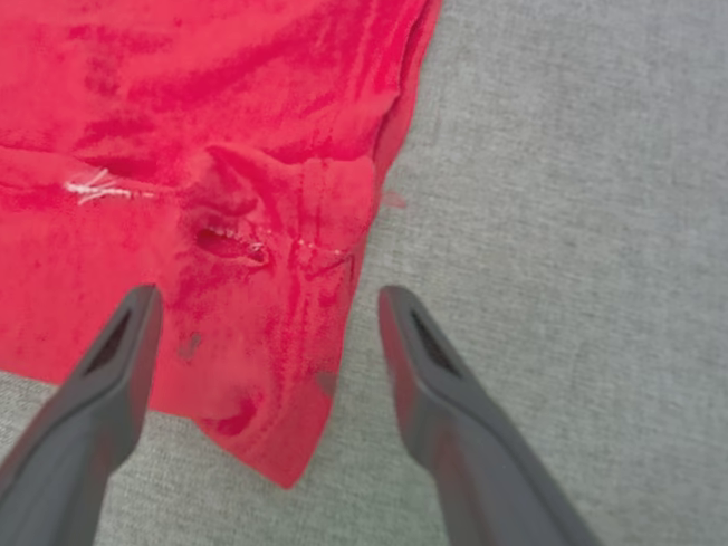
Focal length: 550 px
**Pick the nearer of the point at 74,345 and the point at 449,245.**
point at 74,345

**Pick the nearer of the point at 508,128 and the point at 144,338.**
point at 144,338

**Estimate the camera's range to the point at 402,31. (in centimetres) Digits only.**
17.4

**What's the distance between the point at 74,345 and the point at 508,128 in centimetres? Digits only.**
14.6

**Is the point at 413,144 nearer than 9 cm to the camera or not? (yes/no)**
No

**What's the distance from my viewpoint to the point at 595,393 in centimetres? Digits only.**
16.8

**need distance the point at 449,245 to the point at 402,31
(in centimetres) Digits only.**
6.8

**Measure the point at 144,338 to the point at 413,144, straight line. (in centimetres) Digits only.**
11.2

